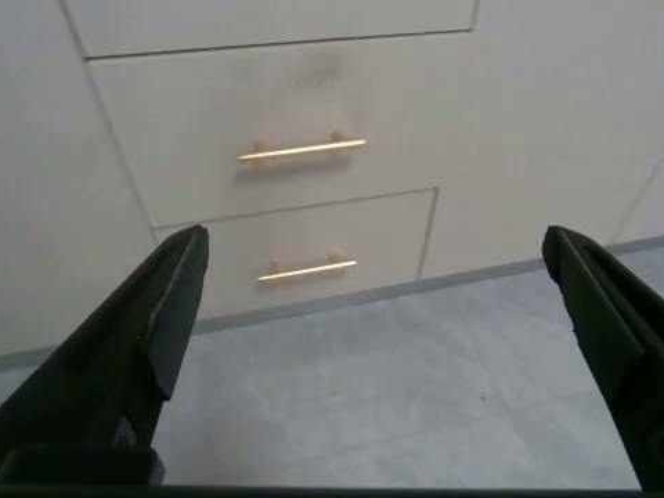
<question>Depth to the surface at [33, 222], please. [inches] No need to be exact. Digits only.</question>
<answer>22</answer>
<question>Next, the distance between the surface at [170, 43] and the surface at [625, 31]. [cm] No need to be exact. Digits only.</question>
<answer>56</answer>
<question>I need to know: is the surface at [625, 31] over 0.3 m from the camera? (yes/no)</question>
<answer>Yes.</answer>
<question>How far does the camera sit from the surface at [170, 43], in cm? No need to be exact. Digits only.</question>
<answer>45</answer>
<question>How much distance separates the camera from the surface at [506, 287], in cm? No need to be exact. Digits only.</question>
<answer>89</answer>
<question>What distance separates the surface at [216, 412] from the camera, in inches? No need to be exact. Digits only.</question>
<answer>29</answer>
